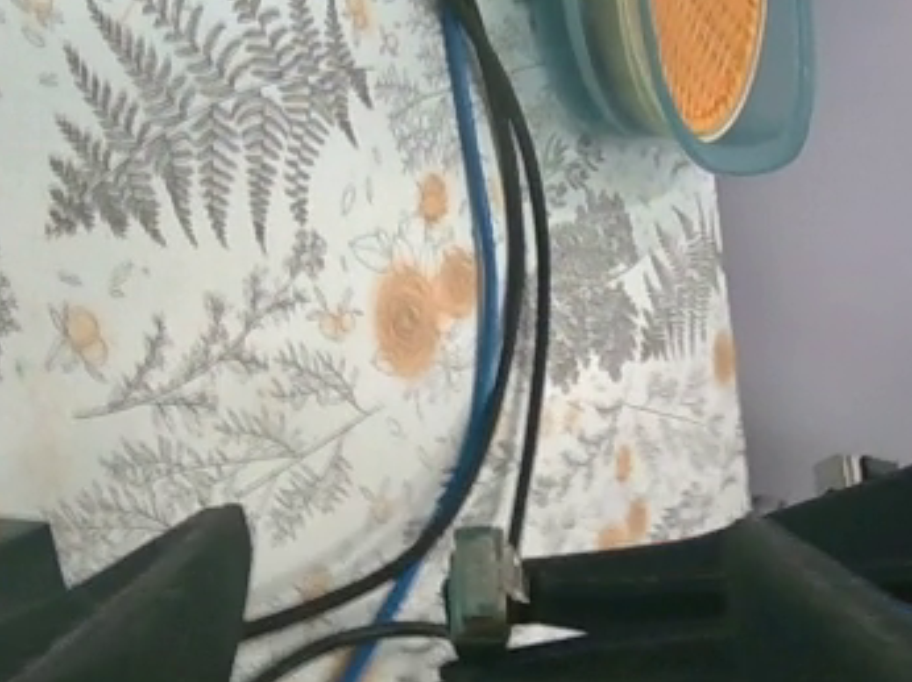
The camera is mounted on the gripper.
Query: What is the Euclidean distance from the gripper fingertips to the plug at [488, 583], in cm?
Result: Something like 1.0 centimetres.
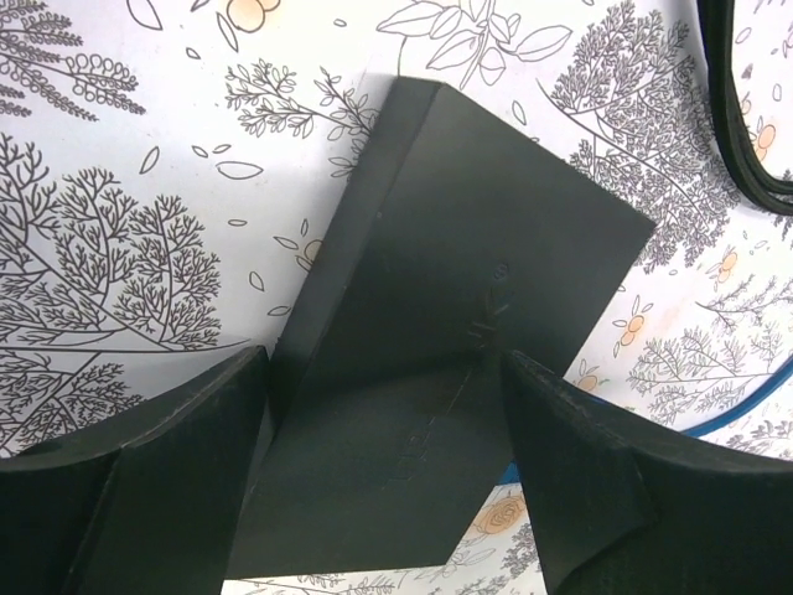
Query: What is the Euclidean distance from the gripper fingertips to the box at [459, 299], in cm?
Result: Something like 3.0 centimetres.
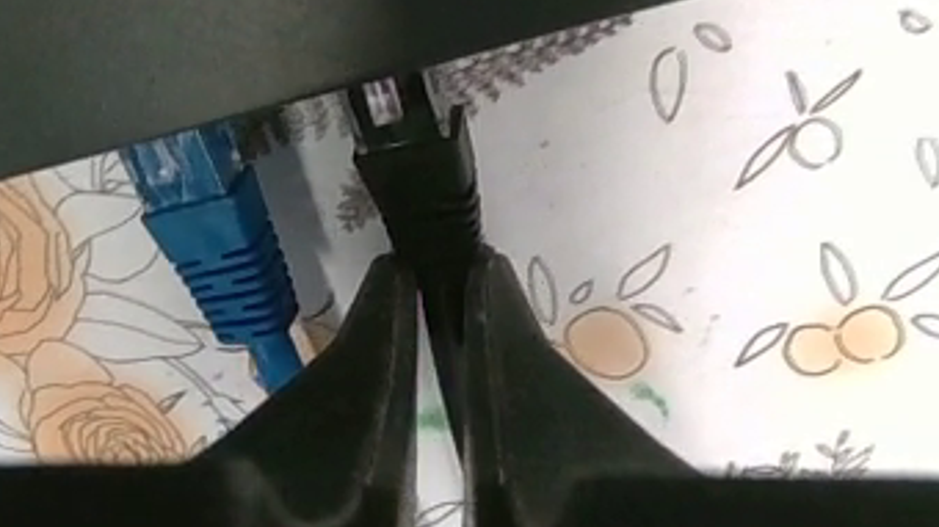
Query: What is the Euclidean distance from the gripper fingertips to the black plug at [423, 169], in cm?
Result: Something like 2.0 centimetres.
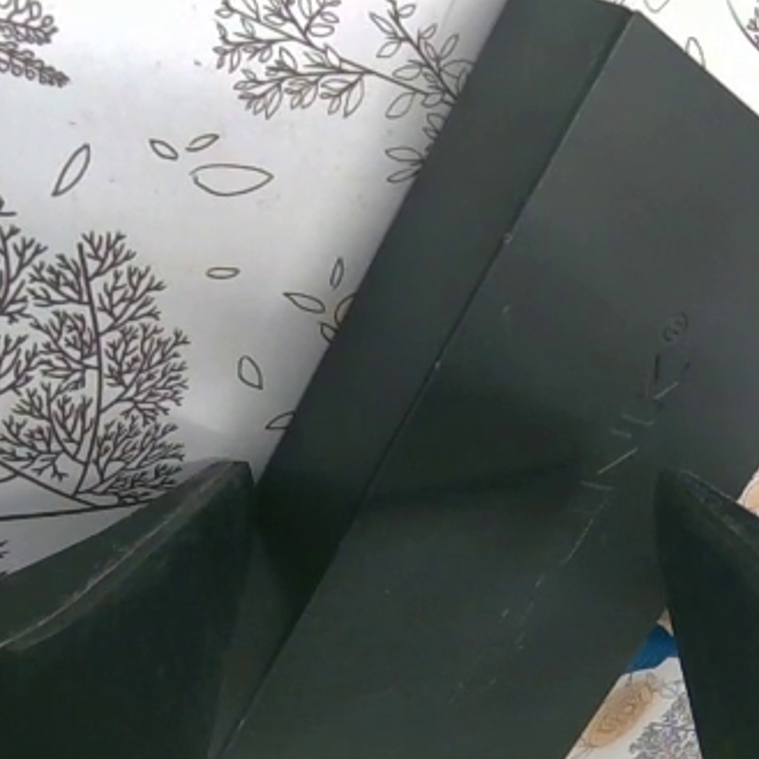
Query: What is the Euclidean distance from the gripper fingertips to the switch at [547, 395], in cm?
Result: Something like 2.2 centimetres.
